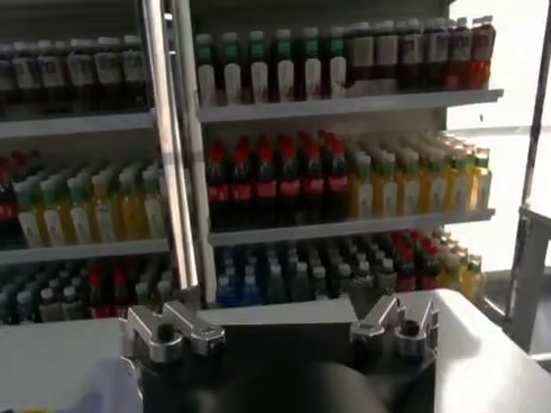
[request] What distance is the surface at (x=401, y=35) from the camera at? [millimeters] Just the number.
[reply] 1047
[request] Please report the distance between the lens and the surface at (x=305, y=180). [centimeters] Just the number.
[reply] 109.4
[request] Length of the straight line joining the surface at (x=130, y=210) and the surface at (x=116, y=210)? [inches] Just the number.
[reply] 1.7
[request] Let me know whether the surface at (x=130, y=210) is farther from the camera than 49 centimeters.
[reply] Yes.
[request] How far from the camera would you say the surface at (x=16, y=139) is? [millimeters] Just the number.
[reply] 1306
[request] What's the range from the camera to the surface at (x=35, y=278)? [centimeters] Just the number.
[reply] 121.1
